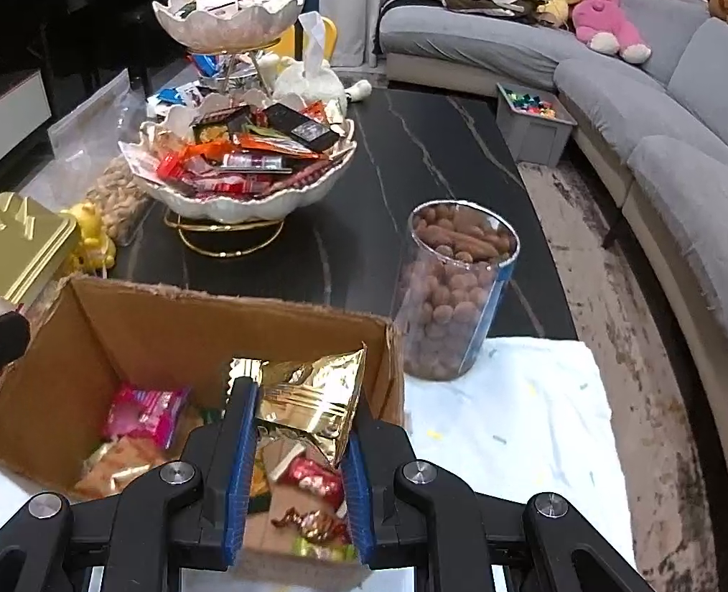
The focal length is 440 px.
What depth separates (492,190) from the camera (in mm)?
680

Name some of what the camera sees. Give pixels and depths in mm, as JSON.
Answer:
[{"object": "gold foil packet", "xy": [310, 391], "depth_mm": 107}, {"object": "cardboard box", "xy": [217, 320], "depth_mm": 279}]

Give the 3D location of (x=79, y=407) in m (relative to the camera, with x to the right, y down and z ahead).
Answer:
(-0.218, 0.092, 0.287)

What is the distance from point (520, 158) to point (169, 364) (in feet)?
5.231

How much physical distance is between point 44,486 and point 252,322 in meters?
0.164

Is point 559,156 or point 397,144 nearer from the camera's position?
point 397,144

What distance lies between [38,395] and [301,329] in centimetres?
18.8

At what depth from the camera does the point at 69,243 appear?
373 mm

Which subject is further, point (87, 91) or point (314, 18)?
point (87, 91)

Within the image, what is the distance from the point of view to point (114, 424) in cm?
32.2

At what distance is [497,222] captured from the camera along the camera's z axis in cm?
38.5

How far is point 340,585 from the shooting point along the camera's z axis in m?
0.234

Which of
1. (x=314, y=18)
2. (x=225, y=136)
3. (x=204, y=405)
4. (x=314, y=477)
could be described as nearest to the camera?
(x=314, y=477)

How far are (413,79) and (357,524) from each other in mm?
1888

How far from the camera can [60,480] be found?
25.7cm

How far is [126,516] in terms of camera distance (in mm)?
63

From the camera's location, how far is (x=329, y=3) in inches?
80.11

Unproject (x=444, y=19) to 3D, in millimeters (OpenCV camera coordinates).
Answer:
(377, -1140, 1575)
